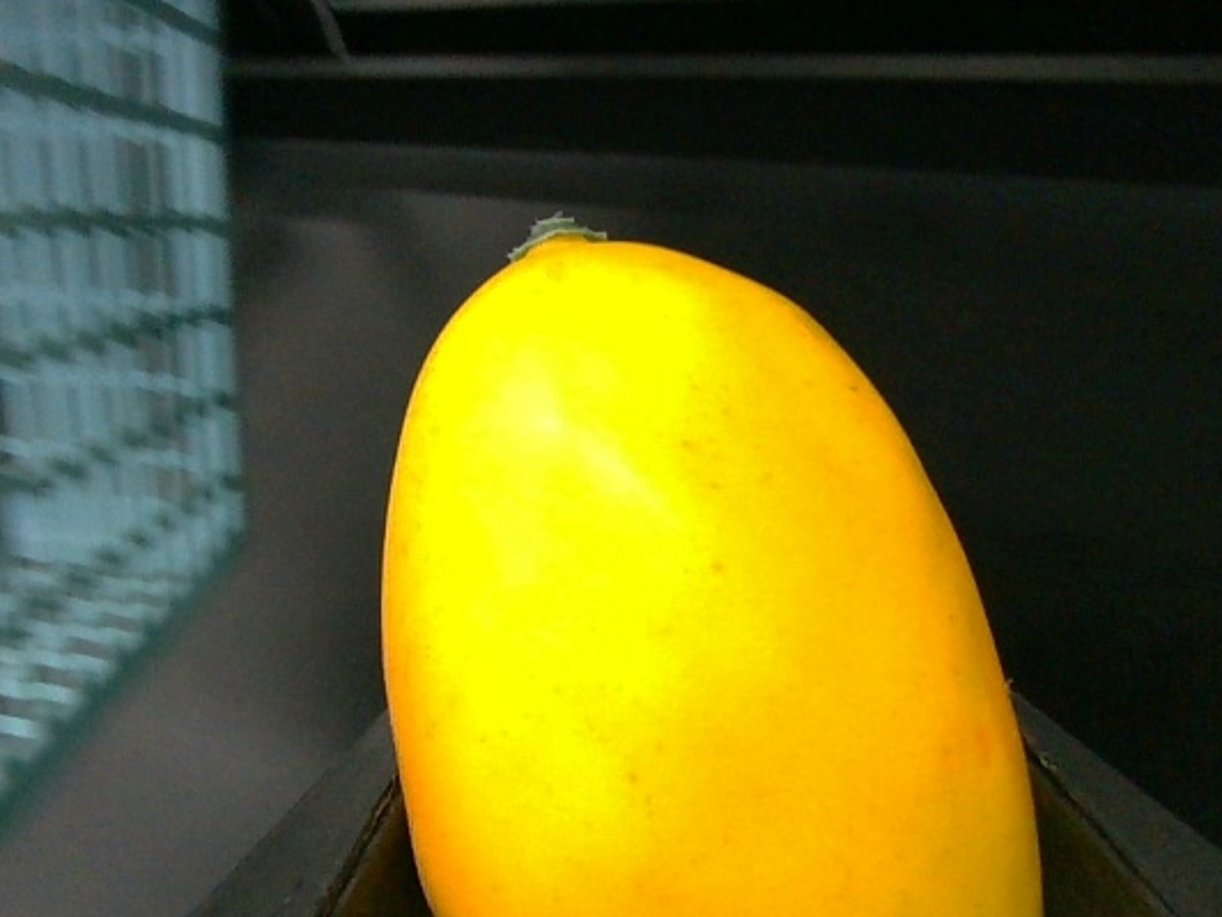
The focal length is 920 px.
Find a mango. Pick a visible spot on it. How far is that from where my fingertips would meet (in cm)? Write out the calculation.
Where the fingertips would meet: at (691, 696), depth ≈ 10.0 cm
Mango: at (710, 621), depth ≈ 6.4 cm
Forward = object depth − fingertip depth = 6.4 − 10.0 = -3.6 cm
Right of the fingertips ≈ -0.1 cm
Down from the fingertips ≈ -1.3 cm
Total distance = √(forward² + right² + down²) = √((-3.6)² + (-0.1)² + (-1.3)²) = 3.8 cm
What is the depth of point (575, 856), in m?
0.064
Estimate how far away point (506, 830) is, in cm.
6.5
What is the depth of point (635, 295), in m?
0.074
